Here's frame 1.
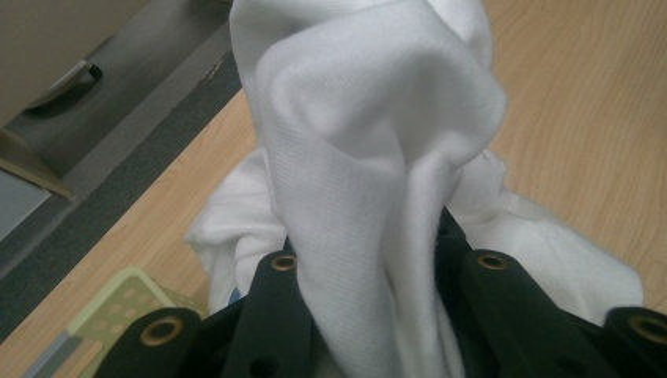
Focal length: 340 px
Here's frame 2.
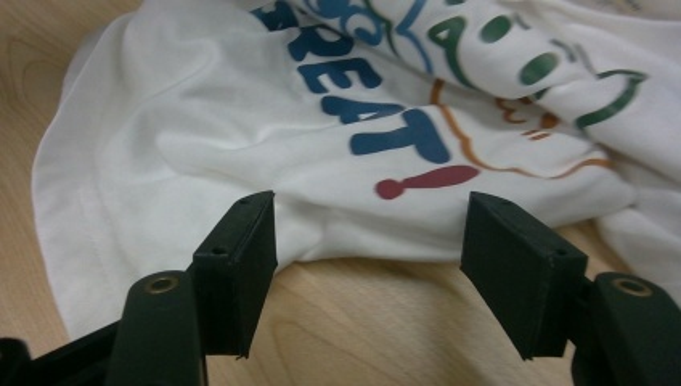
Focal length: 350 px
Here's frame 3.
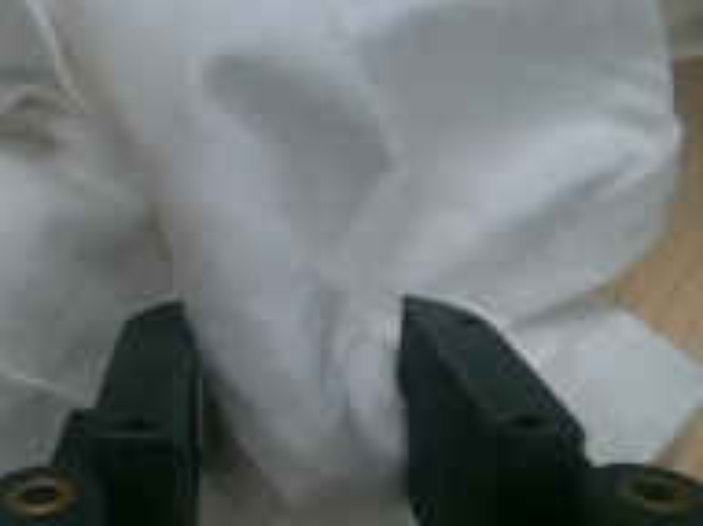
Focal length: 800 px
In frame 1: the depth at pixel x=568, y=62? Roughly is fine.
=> About 0.35 m from the camera.
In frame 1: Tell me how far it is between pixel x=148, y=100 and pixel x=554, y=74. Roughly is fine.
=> Roughly 1.57 m.
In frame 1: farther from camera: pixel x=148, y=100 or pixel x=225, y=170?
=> Pixel x=148, y=100 is farther.
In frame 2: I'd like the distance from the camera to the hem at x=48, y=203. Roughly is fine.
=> About 0.13 m from the camera.
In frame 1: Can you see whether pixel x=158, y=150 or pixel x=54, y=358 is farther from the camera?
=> Pixel x=158, y=150 is the more distant one.
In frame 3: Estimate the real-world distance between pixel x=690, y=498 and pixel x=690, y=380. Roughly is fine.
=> Around 0.09 m, point to point.
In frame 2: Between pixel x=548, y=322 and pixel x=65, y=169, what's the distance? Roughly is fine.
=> Close to 0.16 m.
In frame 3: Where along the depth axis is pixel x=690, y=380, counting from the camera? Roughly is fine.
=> Roughly 0.16 m.
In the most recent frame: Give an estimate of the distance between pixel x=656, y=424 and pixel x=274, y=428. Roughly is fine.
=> Roughly 0.08 m.
